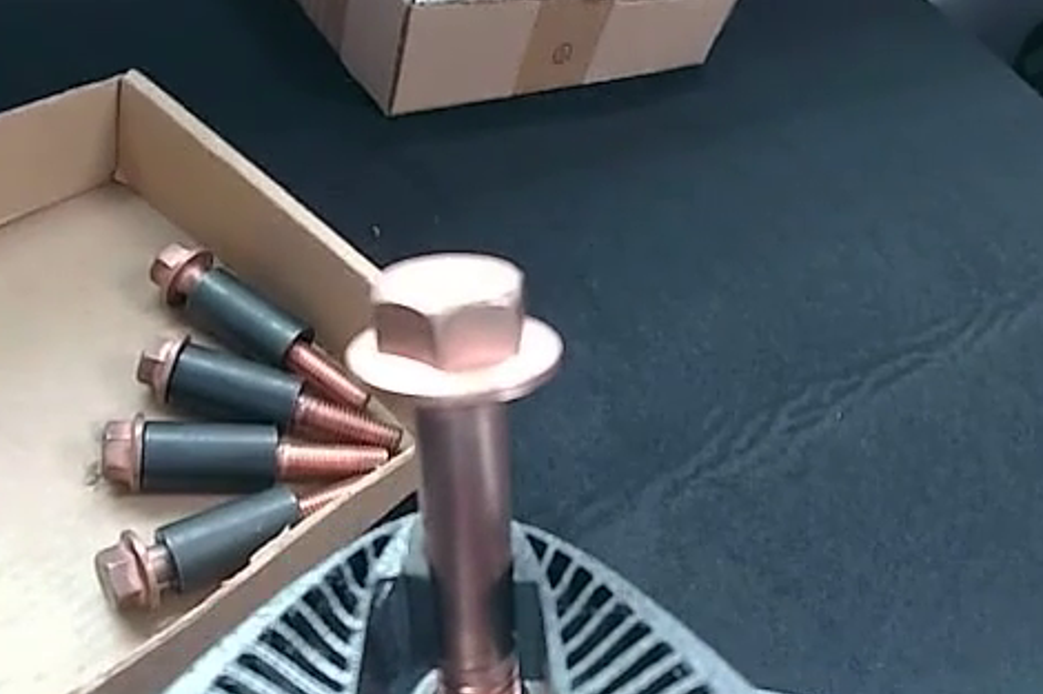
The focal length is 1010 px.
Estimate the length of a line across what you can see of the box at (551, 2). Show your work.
Real span: about 20.2 cm
Endpoints: (298, 2), (735, 2)
Apparent span = 735 - 298 = 437 px
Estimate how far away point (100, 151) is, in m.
0.313
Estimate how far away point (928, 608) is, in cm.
34.8
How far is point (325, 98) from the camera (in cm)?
40.3
